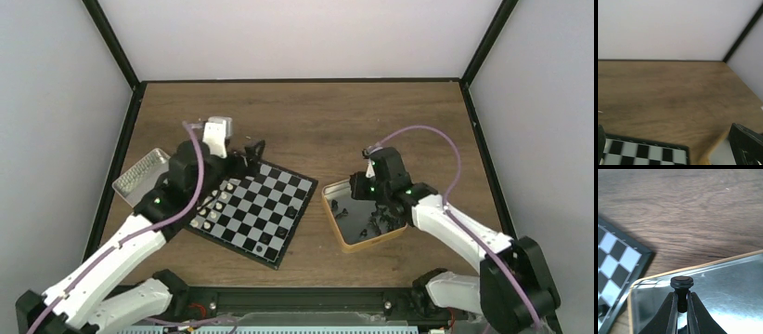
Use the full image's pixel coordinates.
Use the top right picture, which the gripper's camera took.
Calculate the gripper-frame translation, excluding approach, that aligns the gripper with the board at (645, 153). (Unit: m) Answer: Roughly 0.053 meters left and 0.221 meters down.
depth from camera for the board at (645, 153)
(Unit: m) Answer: 0.329 meters.
